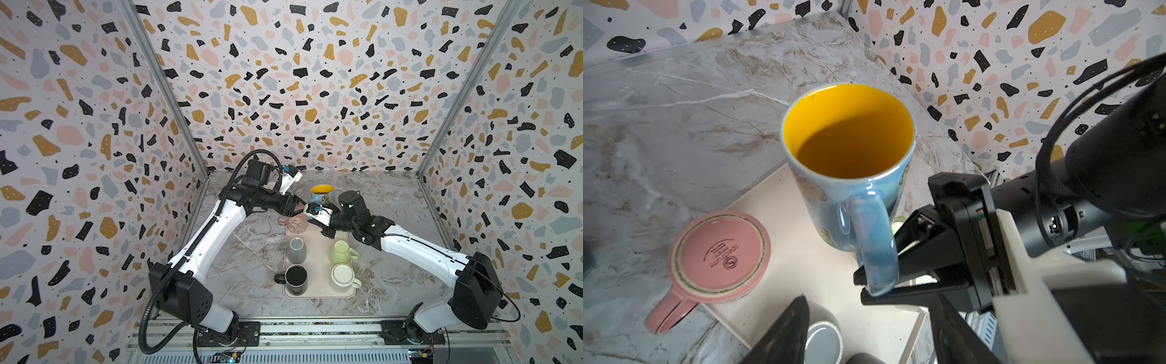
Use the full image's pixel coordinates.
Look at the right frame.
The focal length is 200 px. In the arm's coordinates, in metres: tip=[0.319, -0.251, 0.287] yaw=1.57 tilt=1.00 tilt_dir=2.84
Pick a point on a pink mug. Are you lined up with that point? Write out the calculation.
Pink mug: pixel (722, 255)
Going straight down, the gripper lands at: (793, 304)
Gap right in the picture ≈ -0.089 m
Gap up in the picture ≈ 0.045 m
Picture right, in the arm's axes = (cos(yaw), sin(yaw)) = (cos(1.57), sin(1.57)) = (0.001, 1.000)
Picture up, in the arm's axes = (-sin(yaw), cos(yaw)) = (-1.000, 0.001)
Move = gap right × picture right + gap up × picture up = -0.089 × (0.001, 1.000) + 0.045 × (-1.000, 0.001) = (-0.045, -0.089) m
New position = tip + move = (0.319, -0.251) + (-0.045, -0.089) = (0.274, -0.340) m
Distance to move = √((-0.045)² + (-0.089)²) = 0.100 m
Lined up (within 0.02 m)? 0.100 ≥ 0.02, so no
